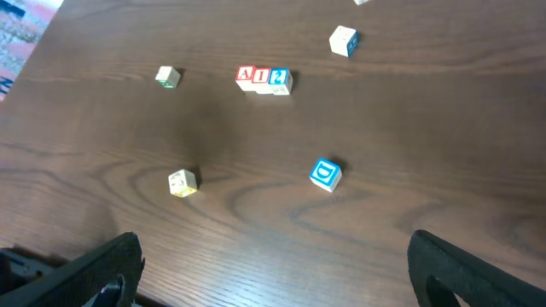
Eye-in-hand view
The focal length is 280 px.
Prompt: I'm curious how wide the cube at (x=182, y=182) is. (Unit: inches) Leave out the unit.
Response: 1.6

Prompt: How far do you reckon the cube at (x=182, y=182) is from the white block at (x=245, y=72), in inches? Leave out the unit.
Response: 8.1

